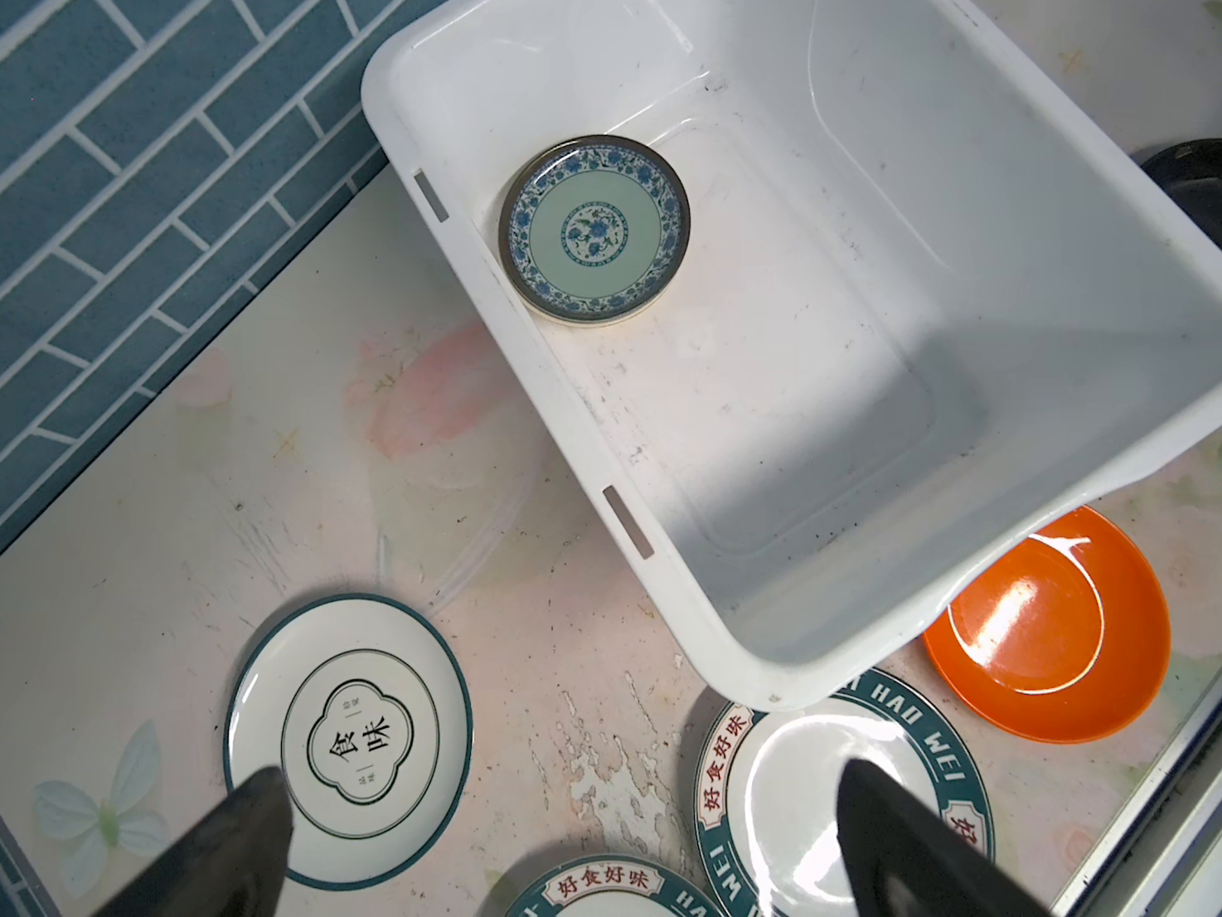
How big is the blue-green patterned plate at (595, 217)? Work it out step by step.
Real size ~ 14.9 cm
Edges: (499, 229), (688, 229)
Size in the image = 688 - 499 = 189 px
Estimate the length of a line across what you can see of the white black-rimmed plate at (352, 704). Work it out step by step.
Real size ~ 18.0 cm
Edges: (277, 626), (427, 848)
Size in the image = sqrt((427 - 277)**2 + (848 - 626)**2) = 268 px
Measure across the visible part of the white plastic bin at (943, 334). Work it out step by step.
Real size ~ 31.5 cm
Edges: (539, 410), (1050, 83)
Size in the image = sqrt((1050 - 539)**2 + (410 - 83)**2) = 607 px
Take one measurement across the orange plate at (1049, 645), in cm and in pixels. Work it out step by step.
Real size ~ 14.4 cm
Edges: (977, 712), (1152, 570)
Size in the image = sqrt((1152 - 977)**2 + (712 - 570)**2) = 225 px
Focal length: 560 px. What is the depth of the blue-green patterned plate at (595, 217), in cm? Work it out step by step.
Depth = focal length * real size / size in the image = 560 * 14.9 / 189 = 44.1 cm
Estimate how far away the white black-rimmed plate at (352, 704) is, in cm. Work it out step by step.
Depth = focal length * real size / size in the image = 560 * 18.0 / 268 = 37.6 cm
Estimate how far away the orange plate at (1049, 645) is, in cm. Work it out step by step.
Depth = focal length * real size / size in the image = 560 * 14.4 / 225 = 35.8 cm
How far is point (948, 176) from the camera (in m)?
0.356
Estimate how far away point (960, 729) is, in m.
0.370
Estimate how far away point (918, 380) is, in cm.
41.3
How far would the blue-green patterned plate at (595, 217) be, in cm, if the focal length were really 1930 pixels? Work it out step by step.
Depth = focal length * real size / size in the image = 1930 * 14.9 / 189 = 152.2 cm
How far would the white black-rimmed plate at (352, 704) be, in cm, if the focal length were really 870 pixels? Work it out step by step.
Depth = focal length * real size / size in the image = 870 * 18.0 / 268 = 58.4 cm
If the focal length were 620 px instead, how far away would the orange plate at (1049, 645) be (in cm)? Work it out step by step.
Depth = focal length * real size / size in the image = 620 * 14.4 / 225 = 39.7 cm
